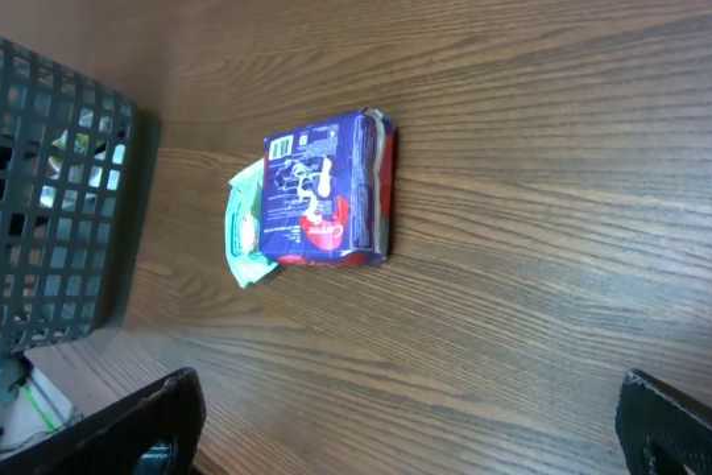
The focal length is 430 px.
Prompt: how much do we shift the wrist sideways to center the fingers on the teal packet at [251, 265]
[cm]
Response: left 16.6 centimeters

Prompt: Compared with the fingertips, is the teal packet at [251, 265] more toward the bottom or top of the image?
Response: top

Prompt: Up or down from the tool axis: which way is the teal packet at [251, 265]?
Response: down

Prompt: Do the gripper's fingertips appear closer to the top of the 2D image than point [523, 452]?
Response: yes

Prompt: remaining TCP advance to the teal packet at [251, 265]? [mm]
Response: around 320 millimeters

